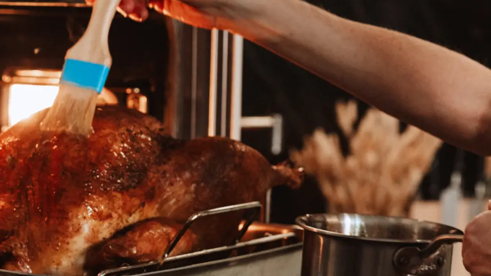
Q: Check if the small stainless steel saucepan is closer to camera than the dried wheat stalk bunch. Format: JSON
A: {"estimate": true}
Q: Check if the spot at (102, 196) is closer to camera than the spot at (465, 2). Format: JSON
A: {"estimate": true}
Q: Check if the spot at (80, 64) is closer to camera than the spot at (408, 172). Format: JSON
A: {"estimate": true}
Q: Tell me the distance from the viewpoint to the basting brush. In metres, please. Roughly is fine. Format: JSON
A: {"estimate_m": 1.8}
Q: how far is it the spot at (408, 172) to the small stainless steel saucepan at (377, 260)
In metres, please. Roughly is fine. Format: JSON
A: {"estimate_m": 1.5}
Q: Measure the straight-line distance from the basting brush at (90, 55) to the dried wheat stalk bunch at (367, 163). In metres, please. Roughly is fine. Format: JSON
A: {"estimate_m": 1.4}
